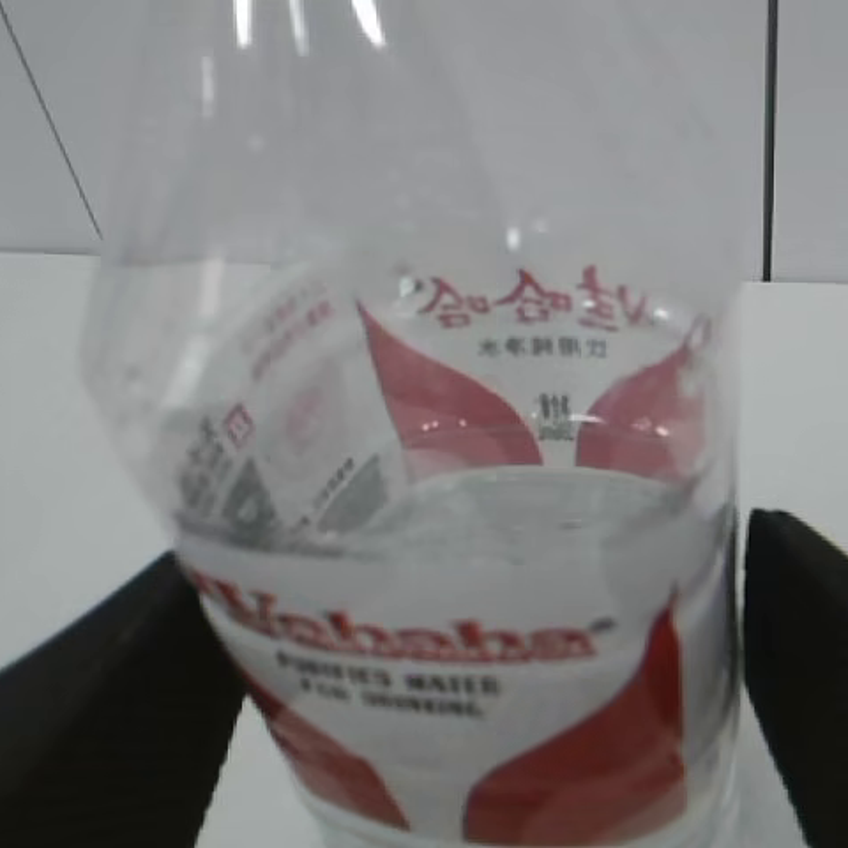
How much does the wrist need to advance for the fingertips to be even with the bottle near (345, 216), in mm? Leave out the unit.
355

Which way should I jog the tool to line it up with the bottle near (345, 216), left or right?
left

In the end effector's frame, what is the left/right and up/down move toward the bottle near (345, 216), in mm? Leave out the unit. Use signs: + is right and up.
[-70, -32]

